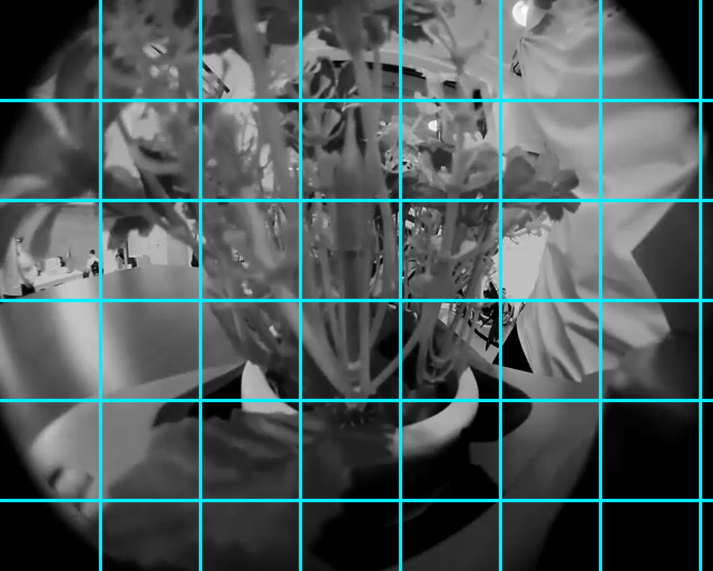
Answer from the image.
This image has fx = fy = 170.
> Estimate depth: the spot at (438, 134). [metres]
about 2.23 m
